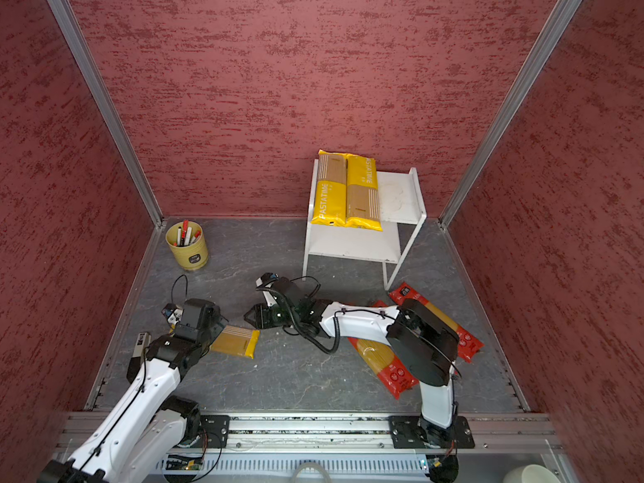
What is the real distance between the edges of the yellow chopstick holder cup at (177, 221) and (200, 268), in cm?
17.7
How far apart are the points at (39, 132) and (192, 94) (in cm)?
39.2
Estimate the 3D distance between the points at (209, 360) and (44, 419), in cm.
38.3
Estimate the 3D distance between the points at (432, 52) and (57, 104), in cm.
95.7
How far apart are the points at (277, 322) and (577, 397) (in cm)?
72.3
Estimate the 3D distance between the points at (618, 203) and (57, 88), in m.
1.281
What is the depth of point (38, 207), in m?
0.672
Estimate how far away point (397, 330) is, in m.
0.502
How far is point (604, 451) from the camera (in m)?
0.641
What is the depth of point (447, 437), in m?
0.645
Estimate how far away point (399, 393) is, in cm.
80.1
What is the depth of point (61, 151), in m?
0.738
